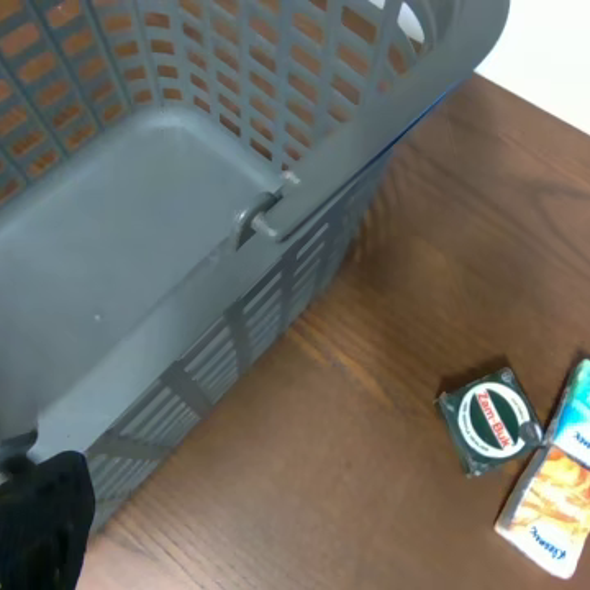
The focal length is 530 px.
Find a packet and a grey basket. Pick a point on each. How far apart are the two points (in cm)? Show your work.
Packet: pixel (554, 505), depth ≈ 37.5 cm
Grey basket: pixel (72, 328), depth ≈ 41.5 cm
Offset in the image plane ≈ 38.2 cm
Depth offset = 41.5 - 37.5 = 4.0 cm
Straight-line distance = √(offset in the image plane² + depth offset²) = √(38.2² + 4.0²) = 38.4 cm
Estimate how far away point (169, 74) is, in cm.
46.2
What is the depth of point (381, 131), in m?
0.19
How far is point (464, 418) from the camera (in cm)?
39.8
